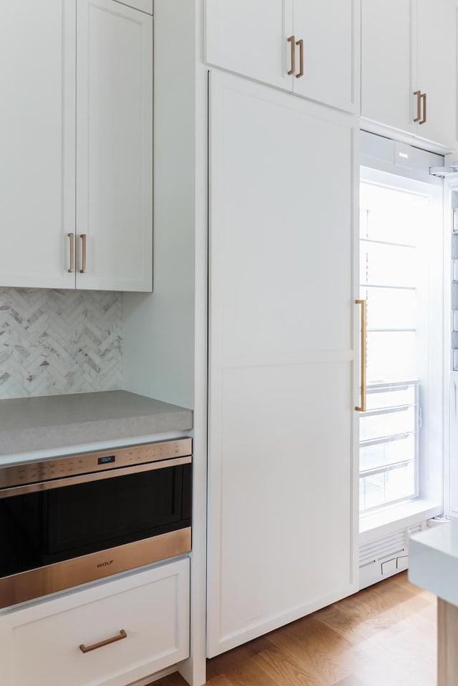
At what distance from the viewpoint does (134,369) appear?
85.8 inches

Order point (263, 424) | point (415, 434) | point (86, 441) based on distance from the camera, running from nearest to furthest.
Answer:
point (86, 441)
point (263, 424)
point (415, 434)

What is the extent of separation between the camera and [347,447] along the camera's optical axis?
223 centimetres

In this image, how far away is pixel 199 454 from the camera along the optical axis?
5.89ft

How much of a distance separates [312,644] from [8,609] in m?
1.15

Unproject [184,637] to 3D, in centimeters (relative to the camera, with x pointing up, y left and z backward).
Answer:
(-100, 15, -179)

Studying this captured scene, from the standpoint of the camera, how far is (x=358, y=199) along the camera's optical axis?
223cm

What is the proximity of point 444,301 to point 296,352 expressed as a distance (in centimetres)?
121

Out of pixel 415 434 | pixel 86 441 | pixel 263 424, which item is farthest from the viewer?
pixel 415 434

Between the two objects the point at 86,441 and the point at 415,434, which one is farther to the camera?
the point at 415,434

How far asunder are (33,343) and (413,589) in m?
2.02

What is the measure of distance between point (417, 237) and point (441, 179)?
315 mm

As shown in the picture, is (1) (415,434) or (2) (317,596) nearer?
(2) (317,596)

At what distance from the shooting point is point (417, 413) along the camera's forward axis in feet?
9.52

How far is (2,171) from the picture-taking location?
1.70 m

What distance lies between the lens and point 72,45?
5.97 feet

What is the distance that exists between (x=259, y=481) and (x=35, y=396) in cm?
92

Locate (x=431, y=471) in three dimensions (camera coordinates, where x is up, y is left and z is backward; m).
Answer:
(-0.70, -1.10, -2.87)

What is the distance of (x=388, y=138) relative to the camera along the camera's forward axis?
8.24 feet

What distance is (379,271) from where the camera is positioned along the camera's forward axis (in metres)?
2.75

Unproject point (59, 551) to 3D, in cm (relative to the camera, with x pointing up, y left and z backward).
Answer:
(-61, 50, -154)

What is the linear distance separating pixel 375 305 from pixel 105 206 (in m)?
1.48

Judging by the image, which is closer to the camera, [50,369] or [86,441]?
[86,441]
